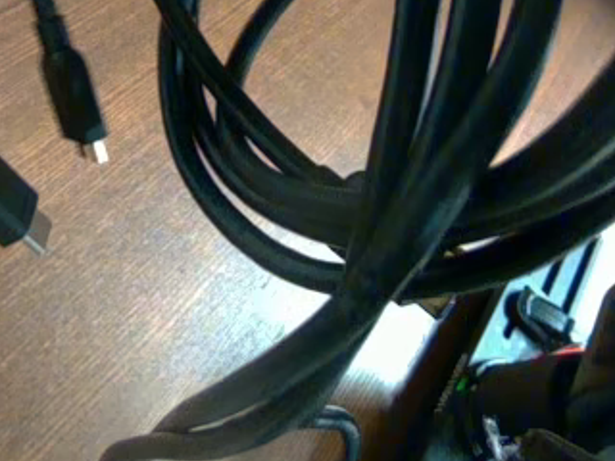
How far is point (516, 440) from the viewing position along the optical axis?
32.7 centimetres

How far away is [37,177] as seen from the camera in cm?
29.6

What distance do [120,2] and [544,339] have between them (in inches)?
13.06

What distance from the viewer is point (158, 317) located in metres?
0.31

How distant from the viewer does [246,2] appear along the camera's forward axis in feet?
1.35

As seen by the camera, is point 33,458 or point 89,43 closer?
point 33,458

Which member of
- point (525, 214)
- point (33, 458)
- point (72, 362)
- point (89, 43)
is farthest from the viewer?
point (89, 43)

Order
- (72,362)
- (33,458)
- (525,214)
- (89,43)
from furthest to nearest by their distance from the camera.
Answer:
(89,43) → (72,362) → (33,458) → (525,214)

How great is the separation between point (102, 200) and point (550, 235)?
10.20 inches

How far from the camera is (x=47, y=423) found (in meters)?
0.26

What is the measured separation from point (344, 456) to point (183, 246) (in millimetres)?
142

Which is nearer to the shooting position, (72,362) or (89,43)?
(72,362)

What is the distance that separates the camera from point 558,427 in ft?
1.00

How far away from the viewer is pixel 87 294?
0.29m

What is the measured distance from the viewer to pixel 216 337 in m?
0.32

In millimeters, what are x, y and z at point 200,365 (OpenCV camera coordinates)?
(-55, 69, 311)

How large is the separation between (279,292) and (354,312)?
0.26 m

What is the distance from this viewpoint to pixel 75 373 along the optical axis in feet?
0.91

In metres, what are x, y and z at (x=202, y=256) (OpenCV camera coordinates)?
(-0.057, 0.014, 0.332)

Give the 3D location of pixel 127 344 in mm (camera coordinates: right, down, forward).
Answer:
(-87, 55, 294)

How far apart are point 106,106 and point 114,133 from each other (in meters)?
0.02

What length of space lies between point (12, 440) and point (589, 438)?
0.24 meters
